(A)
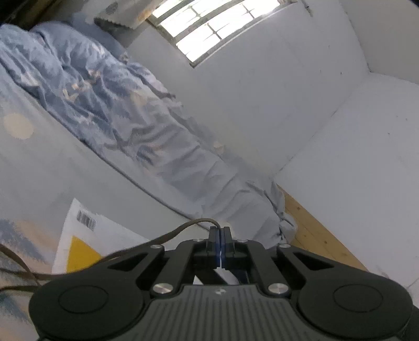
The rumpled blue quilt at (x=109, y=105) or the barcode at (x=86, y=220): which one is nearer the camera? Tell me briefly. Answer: It looks like the barcode is nearer.
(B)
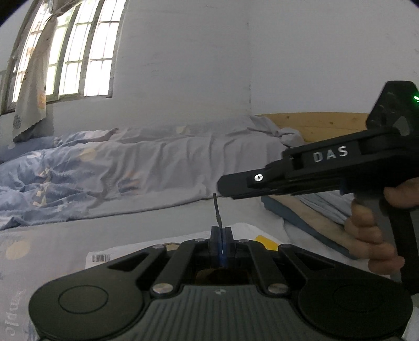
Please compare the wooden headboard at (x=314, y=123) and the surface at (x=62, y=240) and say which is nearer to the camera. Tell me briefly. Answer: I'd say the surface at (x=62, y=240).
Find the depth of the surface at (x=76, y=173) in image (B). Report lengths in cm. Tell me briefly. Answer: The camera is 63.9 cm from the surface at (x=76, y=173) in image (B).
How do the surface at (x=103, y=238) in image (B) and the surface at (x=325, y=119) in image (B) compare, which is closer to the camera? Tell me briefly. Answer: the surface at (x=103, y=238) in image (B)
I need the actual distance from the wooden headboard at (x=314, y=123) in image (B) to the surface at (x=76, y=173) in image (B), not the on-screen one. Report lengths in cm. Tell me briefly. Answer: Somewhere around 131.8 cm.
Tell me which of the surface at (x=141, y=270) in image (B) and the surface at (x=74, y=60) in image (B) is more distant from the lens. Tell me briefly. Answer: The surface at (x=74, y=60) in image (B) is further.
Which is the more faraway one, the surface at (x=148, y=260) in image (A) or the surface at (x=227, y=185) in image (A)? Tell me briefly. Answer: The surface at (x=227, y=185) in image (A), it's more distant.
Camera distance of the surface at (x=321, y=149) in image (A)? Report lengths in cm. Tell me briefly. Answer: 157.5 cm or so.
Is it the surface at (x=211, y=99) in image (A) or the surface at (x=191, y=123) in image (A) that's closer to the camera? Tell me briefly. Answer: The surface at (x=191, y=123) in image (A), it seems.
